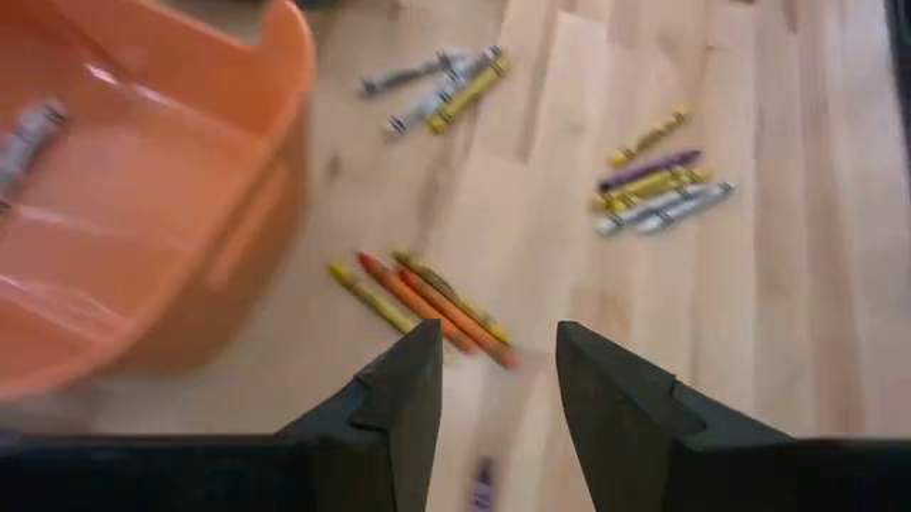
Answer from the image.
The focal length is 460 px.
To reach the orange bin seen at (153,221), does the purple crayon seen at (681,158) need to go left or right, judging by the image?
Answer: left
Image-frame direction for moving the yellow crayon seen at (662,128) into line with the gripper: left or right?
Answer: left
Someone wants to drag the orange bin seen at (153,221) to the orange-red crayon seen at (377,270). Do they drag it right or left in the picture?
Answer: right
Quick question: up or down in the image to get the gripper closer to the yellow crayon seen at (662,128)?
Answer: up
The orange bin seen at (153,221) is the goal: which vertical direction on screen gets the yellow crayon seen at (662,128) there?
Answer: down
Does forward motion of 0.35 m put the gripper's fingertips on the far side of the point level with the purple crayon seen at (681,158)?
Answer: yes
